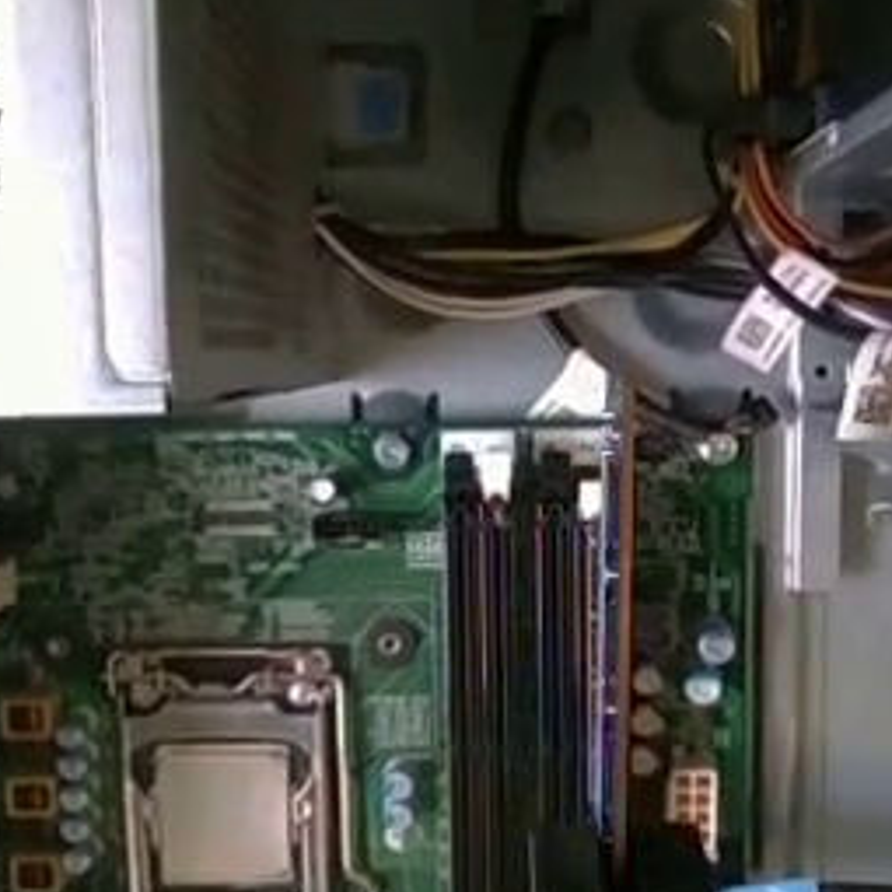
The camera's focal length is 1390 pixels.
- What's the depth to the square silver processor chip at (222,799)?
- 0.311 meters
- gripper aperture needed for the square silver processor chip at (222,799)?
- 0.032 meters
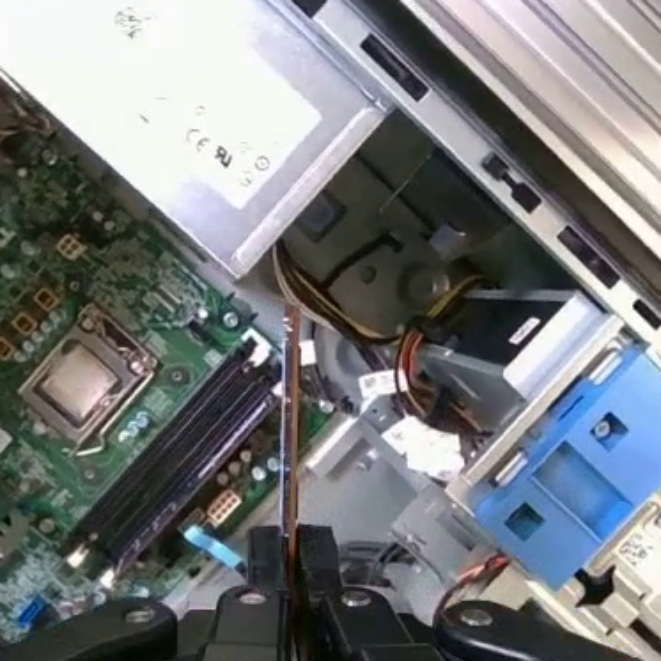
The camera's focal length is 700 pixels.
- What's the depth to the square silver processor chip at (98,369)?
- 0.386 meters
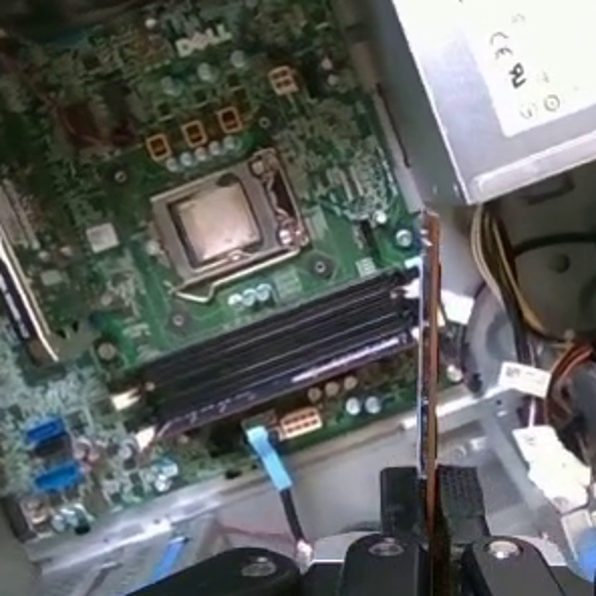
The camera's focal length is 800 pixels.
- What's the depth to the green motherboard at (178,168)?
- 0.385 meters
